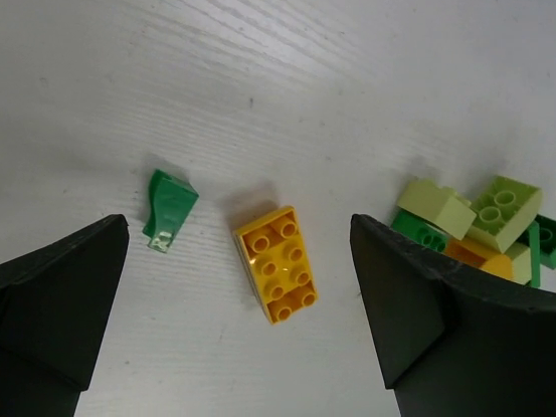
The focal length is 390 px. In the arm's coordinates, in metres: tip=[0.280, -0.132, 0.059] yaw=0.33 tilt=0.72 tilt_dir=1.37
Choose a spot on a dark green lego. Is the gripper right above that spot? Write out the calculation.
Dark green lego: pixel (173, 196)
Where the gripper would land: (198, 188)
Error right in the image ≈ -0.016 m
Error up in the image ≈ 0.002 m
Image right, in the arm's axes = (cos(yaw), sin(yaw)) = (cos(0.33), sin(0.33)) = (0.946, 0.324)
Image up, in the arm's axes = (-sin(yaw), cos(yaw)) = (-0.324, 0.946)
Move = error right × image right + error up × image up = -0.016 × (0.946, 0.324) + 0.002 × (-0.324, 0.946) = (-0.016, -0.003) m
Goal = tip + move = (0.280, -0.132) + (-0.016, -0.003) = (0.264, -0.135) m
Distance to move = √((-0.016)² + (-0.003)²) = 0.016 m
Lined up (within 0.02 m)? 0.016 < 0.02, so yes
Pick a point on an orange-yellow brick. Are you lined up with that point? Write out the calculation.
Orange-yellow brick: pixel (269, 241)
Where the gripper would land: (198, 188)
Error right in the image ≈ 0.031 m
Error up in the image ≈ -0.029 m
Image right, in the arm's axes = (cos(yaw), sin(yaw)) = (cos(0.33), sin(0.33)) = (0.946, 0.324)
Image up, in the arm's axes = (-sin(yaw), cos(yaw)) = (-0.324, 0.946)
Move = error right × image right + error up × image up = 0.031 × (0.946, 0.324) + (-0.029) × (-0.324, 0.946) = (0.039, -0.017) m
Goal = tip + move = (0.280, -0.132) + (0.039, -0.017) = (0.319, -0.149) m
Distance to move = √(0.039² + (-0.017)²) = 0.043 m
Lined up (within 0.02 m)? 0.043 ≥ 0.02, so no
